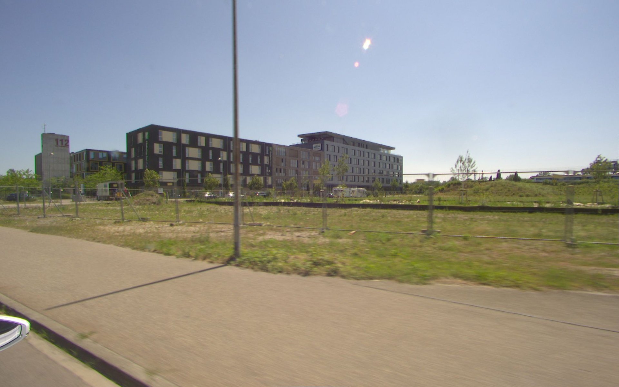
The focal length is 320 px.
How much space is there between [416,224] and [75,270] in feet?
41.5

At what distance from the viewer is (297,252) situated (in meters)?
7.12

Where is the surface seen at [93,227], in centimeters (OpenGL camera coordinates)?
(-908, -112, -1326)

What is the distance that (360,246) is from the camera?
27.0 feet

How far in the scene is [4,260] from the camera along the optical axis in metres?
6.96

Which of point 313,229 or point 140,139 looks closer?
point 313,229

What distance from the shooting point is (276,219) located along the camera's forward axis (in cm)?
1759

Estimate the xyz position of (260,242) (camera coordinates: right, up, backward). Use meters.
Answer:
(-1.37, -1.14, -8.79)

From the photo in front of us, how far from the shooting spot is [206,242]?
26.9ft

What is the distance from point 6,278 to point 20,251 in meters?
3.25

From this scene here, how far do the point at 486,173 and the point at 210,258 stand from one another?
7778 millimetres

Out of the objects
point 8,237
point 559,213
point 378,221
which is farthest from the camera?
point 559,213

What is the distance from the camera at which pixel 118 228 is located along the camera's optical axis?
12.9 m

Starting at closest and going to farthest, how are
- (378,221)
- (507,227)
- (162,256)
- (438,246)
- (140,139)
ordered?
(162,256), (438,246), (507,227), (378,221), (140,139)

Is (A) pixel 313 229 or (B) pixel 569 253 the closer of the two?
(B) pixel 569 253

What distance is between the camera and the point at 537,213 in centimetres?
2252

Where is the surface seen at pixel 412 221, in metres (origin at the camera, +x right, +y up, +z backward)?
(5.18, -1.09, -16.02)

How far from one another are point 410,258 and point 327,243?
2870 mm

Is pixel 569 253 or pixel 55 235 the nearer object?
pixel 569 253

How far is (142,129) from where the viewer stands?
75275 millimetres

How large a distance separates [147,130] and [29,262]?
75.5 metres

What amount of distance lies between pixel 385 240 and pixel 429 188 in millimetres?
2114

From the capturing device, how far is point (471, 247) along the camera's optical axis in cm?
808
